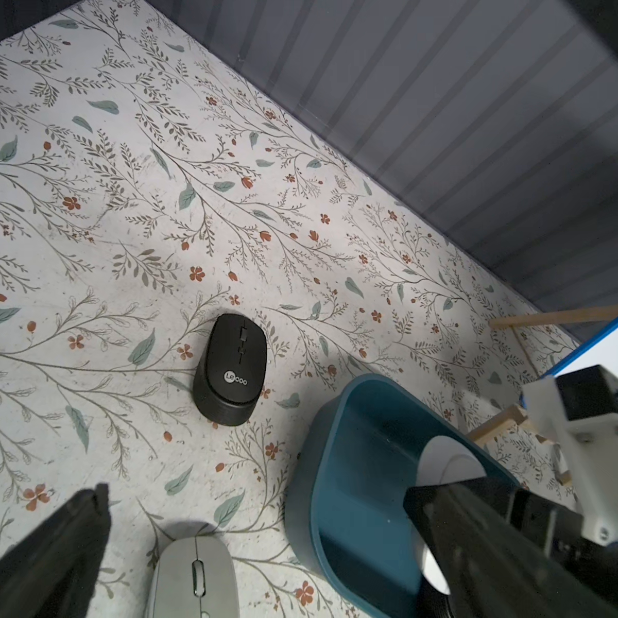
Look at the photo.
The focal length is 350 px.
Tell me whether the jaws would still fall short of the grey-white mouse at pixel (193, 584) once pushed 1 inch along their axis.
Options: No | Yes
Yes
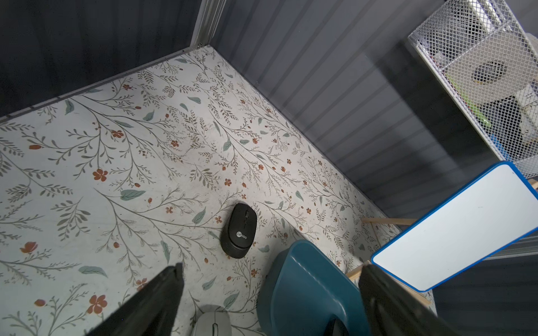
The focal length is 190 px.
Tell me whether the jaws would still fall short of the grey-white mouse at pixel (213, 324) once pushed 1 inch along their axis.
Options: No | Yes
Yes
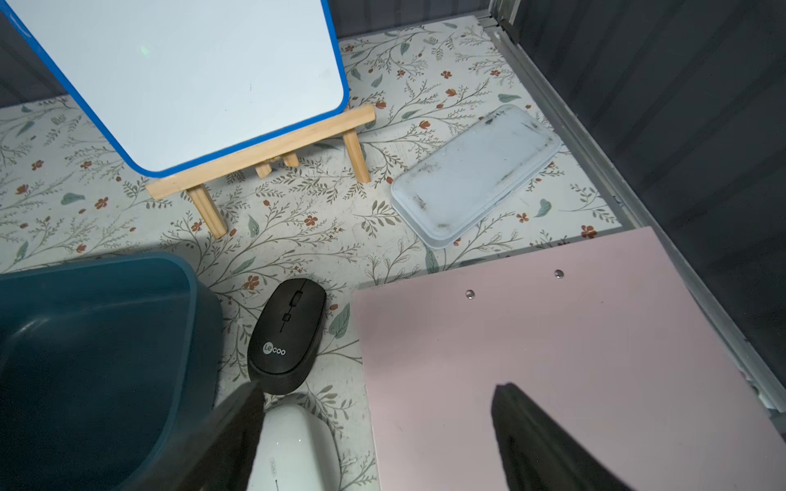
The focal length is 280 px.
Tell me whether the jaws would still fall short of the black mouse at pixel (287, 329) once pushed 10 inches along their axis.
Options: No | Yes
No
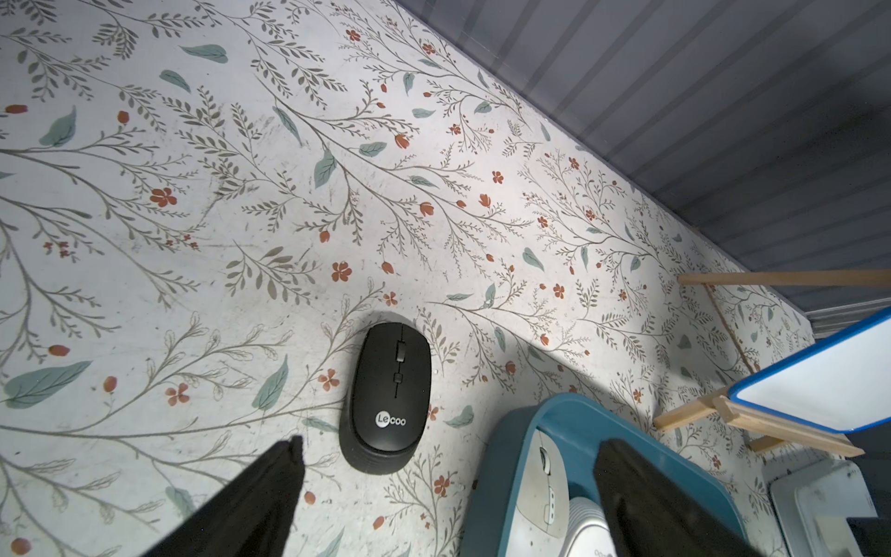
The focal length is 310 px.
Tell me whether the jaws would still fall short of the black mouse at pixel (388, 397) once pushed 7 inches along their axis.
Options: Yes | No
No
